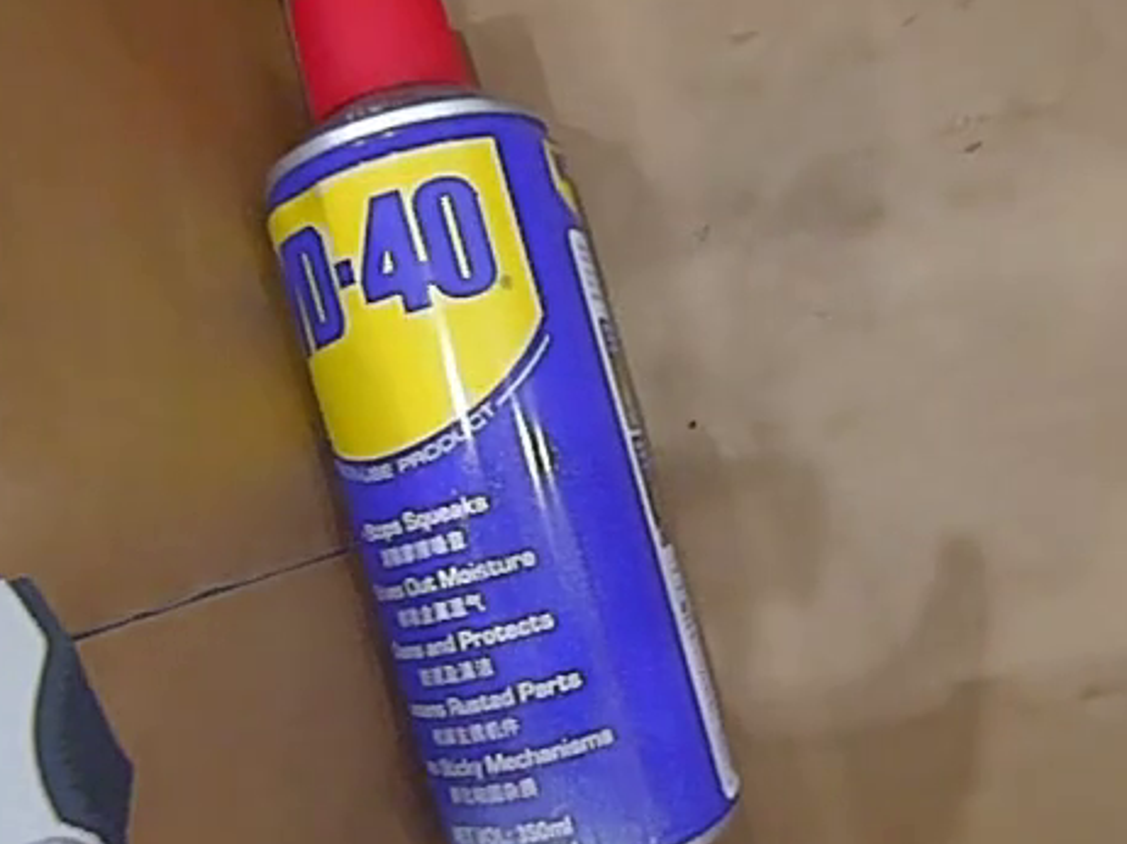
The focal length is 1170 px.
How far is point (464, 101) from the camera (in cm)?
22.7
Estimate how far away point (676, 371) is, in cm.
28.1
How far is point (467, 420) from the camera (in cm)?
22.4
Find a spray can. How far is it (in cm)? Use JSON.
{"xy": [486, 459], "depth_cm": 22.4}
